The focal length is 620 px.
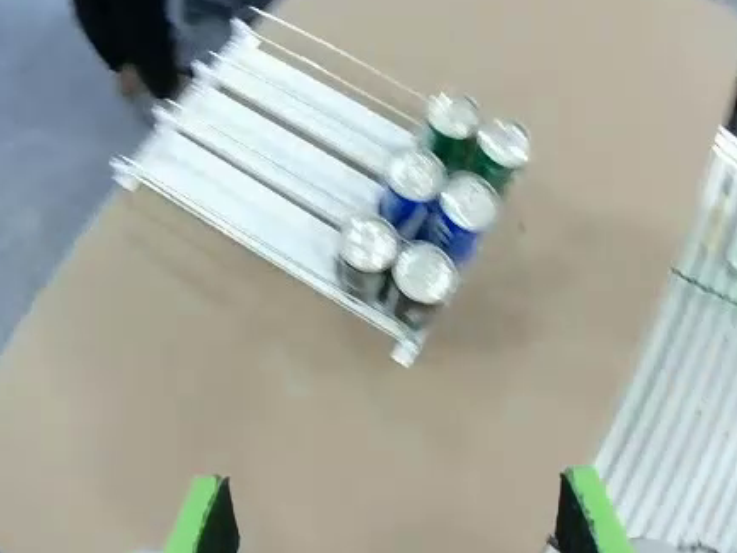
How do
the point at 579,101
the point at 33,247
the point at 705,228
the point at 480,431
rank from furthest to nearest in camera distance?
the point at 33,247, the point at 705,228, the point at 579,101, the point at 480,431

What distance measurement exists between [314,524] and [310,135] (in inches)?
16.61

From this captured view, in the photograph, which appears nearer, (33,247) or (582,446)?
(582,446)

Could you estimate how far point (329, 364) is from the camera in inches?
24.31

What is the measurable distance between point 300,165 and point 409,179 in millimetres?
188

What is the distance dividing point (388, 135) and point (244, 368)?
1.006ft

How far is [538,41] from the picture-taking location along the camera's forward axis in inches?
29.79

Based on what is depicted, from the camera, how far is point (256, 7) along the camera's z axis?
166.8 cm

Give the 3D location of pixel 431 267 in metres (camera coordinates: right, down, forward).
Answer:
(0.054, -0.007, 0.521)

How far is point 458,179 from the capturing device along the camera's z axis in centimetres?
52.5

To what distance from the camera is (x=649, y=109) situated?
0.744 metres

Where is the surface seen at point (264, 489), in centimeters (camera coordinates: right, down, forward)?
(-10.4, 21.0, 57.7)

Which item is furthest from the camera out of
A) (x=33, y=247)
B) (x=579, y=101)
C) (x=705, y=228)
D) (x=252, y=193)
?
(x=33, y=247)

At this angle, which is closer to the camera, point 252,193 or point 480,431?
point 480,431

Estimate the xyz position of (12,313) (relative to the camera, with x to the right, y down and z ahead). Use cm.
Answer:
(-97.6, 9.7, 148.6)

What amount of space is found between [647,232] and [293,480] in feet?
1.633

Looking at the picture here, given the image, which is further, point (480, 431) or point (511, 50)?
point (511, 50)

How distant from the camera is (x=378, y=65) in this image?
2.373 ft

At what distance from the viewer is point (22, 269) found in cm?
152.2

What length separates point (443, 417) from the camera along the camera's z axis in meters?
0.609

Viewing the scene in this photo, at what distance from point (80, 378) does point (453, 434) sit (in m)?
0.395

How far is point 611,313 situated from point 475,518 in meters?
0.274

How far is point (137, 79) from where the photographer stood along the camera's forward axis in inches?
60.17
